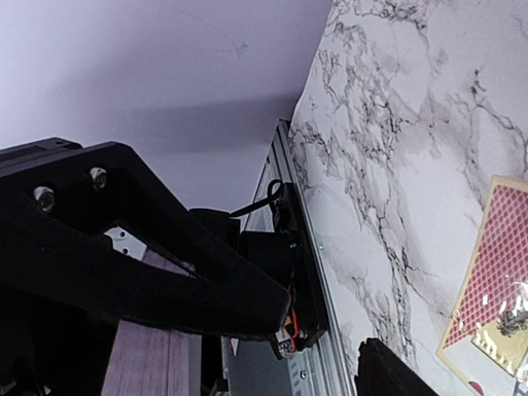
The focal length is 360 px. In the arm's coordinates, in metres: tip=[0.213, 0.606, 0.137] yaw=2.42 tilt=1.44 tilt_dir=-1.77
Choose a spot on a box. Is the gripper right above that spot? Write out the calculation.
Box: at (513, 343)
Spot straight below the gripper: (250, 363)
Gap right in the image ~ 0.015 m
Gap up in the image ~ -0.006 m (measured in the arm's xy plane; from this camera angle, the point appears above the landing spot)
Image right, in the arm's axes = (cos(yaw), sin(yaw)) = (cos(2.42), sin(2.42)) = (-0.751, 0.661)
Image up, in the arm's axes = (-sin(yaw), cos(yaw)) = (-0.661, -0.751)
Move = gap right * image right + gap up * image up = 0.015 * (-0.751, 0.661) + (-0.006) * (-0.661, -0.751) = (-0.007, 0.014) m
Goal = tip + move = (0.213, 0.606) + (-0.007, 0.014) = (0.206, 0.620) m
Distance to move = sqrt((-0.007)**2 + 0.014**2) = 0.016 m
Lined up (within 0.02 m)? 0.016 < 0.02, so yes
